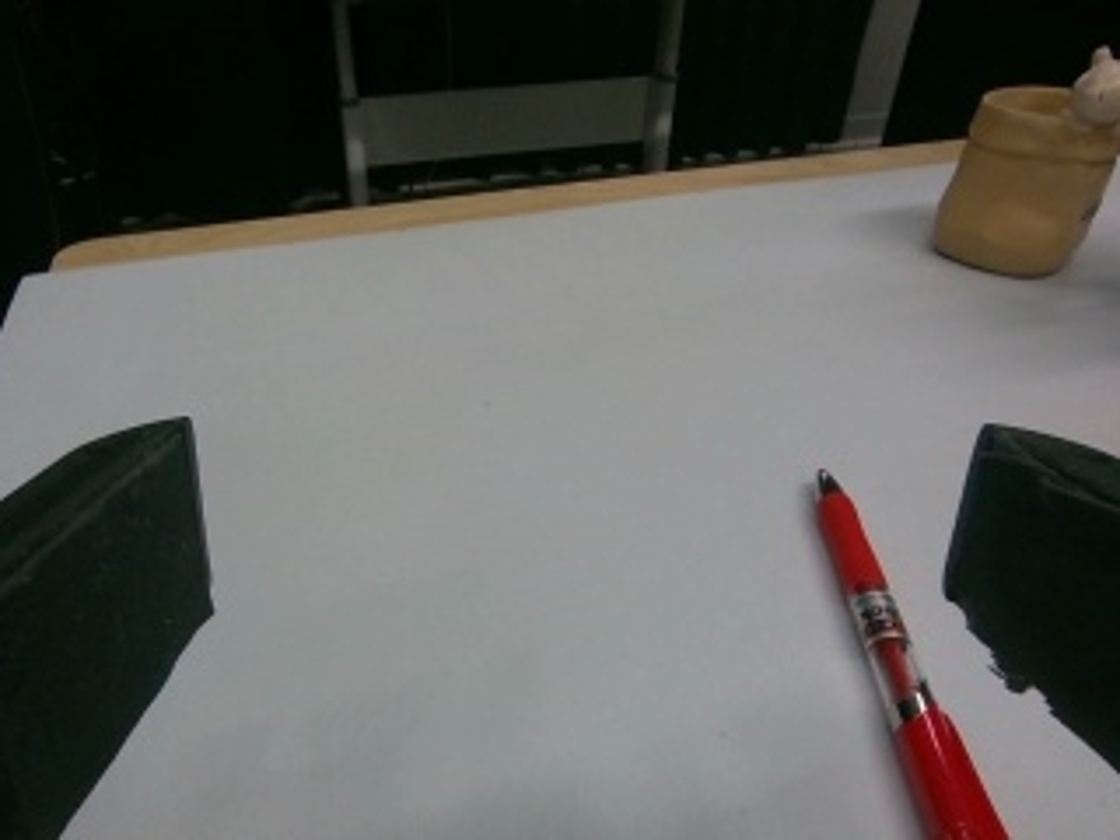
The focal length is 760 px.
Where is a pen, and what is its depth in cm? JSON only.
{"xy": [890, 673], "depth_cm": 19.1}
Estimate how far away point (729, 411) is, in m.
0.298
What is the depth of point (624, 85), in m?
1.878
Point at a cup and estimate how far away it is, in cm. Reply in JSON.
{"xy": [1027, 173], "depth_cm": 37.6}
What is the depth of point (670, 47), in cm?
176.2
